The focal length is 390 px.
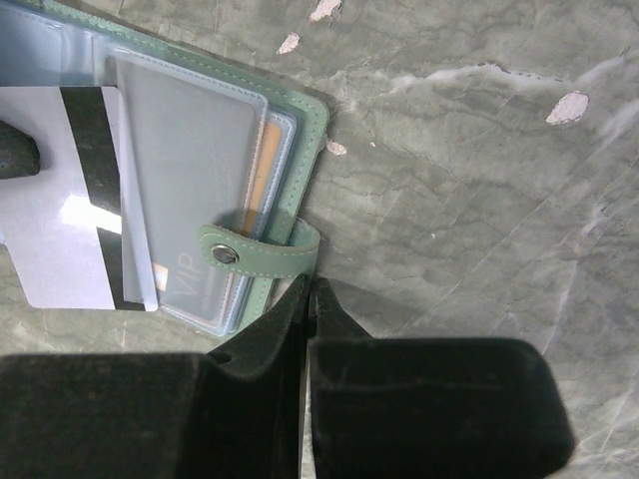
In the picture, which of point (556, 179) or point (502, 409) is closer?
point (502, 409)

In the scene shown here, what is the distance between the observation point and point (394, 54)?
0.117 meters

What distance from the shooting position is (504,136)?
120 mm

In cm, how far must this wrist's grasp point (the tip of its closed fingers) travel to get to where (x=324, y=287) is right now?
2.0

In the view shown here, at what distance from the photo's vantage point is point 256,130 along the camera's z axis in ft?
0.404

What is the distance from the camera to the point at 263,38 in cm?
12.2

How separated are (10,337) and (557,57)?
0.869 ft

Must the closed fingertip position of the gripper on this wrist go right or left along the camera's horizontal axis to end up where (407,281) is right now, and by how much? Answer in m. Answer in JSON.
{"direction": "right", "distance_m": 0.033}

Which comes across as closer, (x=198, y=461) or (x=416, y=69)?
(x=198, y=461)

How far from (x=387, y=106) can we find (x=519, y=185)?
49 millimetres

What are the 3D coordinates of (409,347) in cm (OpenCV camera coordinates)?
(0.7, 1.0, 3.4)

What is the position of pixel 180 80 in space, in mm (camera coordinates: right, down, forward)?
(-46, -49, 122)

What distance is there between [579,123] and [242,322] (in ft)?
0.445

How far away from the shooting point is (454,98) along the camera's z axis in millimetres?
118

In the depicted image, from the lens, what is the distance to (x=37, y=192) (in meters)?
0.138

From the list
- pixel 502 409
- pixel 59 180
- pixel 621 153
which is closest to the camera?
pixel 502 409

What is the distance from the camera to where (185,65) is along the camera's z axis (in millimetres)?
122

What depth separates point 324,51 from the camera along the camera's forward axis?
4.74 inches

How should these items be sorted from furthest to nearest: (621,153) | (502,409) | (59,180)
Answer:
1. (59,180)
2. (621,153)
3. (502,409)

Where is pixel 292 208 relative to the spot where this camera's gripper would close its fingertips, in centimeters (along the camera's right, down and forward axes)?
(-0.9, -2.7, -1.4)

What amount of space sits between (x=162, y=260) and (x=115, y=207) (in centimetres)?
2.5

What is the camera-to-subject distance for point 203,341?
175 millimetres

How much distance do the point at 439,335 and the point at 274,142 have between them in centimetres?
9.4

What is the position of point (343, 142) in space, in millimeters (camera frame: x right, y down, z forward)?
(6, -31, 130)

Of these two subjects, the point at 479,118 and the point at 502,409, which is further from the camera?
the point at 479,118

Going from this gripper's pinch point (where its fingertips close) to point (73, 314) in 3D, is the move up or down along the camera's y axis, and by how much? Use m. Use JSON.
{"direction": "down", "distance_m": 0.020}

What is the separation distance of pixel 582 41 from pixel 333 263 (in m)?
0.102
